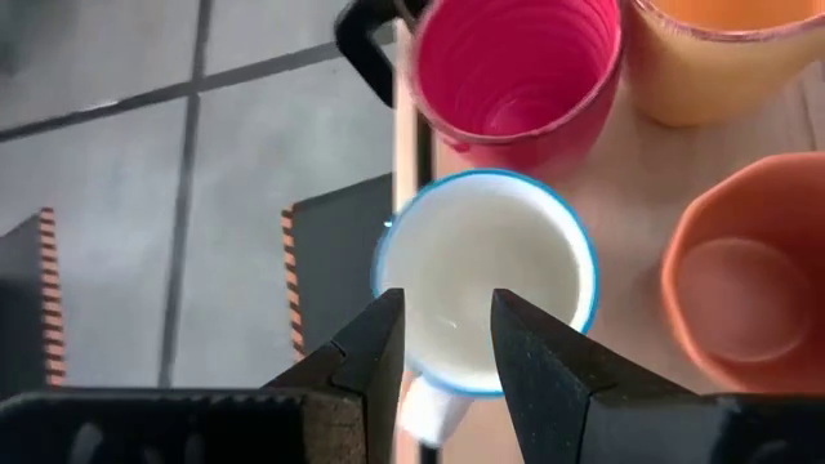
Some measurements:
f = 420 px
(1) How far ahead of your fingertips is the white mug at x=485, y=233, counting only the way the gripper faces, in centimetres? Answer in JSON.
Solution: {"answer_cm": 4.7}
(2) How far ahead of your fingertips is the red mug at x=517, y=58, counting only the way the gripper faces, in centimetres? Answer in JSON.
Solution: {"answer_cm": 13.7}
(3) Based on the wrist camera, what up or down move of the end effector aligns it with the red mug at x=517, y=58, in centimetres? Answer in JSON. Use signs: + is up.
Solution: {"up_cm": 6.8}
(4) Before approaching the white mug at x=485, y=233, how far must I move horizontally and vertically to be lined up, in centimetres? Answer in JSON. Use signs: + is left and up.
Solution: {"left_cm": -1.5, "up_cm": 0.4}
(5) Estimate how far the red mug at x=517, y=58 sits to the left or right of the gripper tips. I need it in centimetres. Answer in JSON. Use signs: + is left.
Solution: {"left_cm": -4.2}
